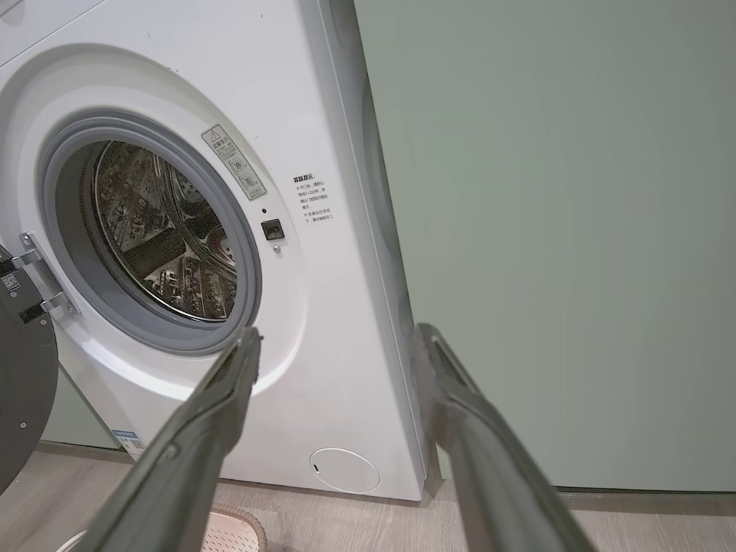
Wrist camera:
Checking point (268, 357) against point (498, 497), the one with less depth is point (498, 497).
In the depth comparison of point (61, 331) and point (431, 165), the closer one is point (431, 165).
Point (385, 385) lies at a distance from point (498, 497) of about 41.7 cm.
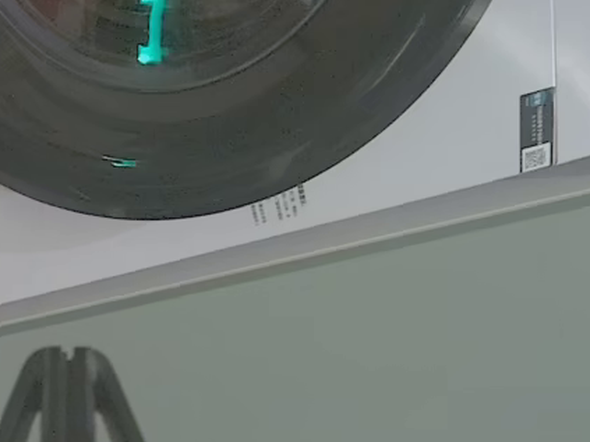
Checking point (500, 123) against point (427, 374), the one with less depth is point (500, 123).
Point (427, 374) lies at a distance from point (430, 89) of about 29.4 cm.
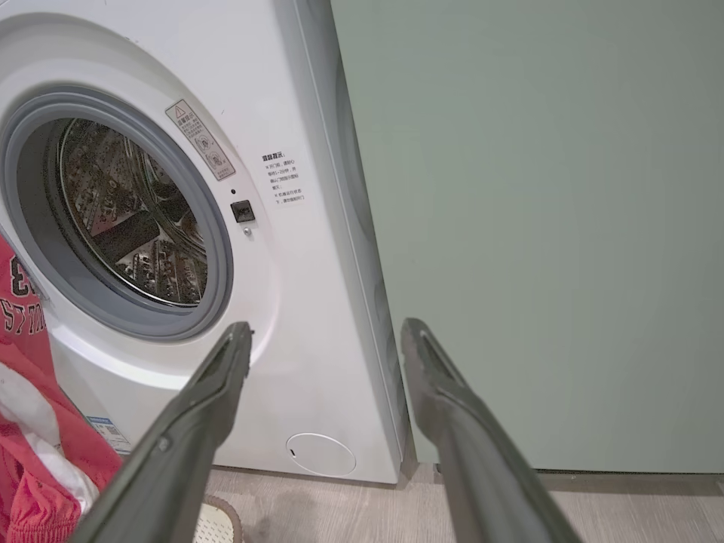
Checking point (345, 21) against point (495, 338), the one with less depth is point (345, 21).
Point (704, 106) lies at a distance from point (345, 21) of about 26.8 cm.
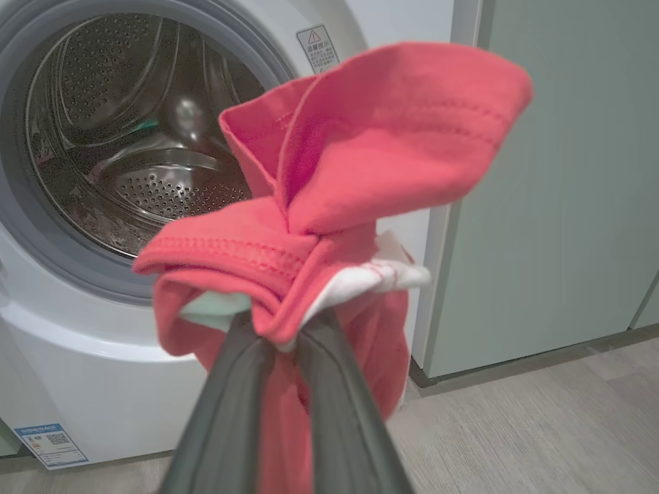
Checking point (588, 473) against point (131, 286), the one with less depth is point (131, 286).
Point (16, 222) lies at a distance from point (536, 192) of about 59.4 cm.
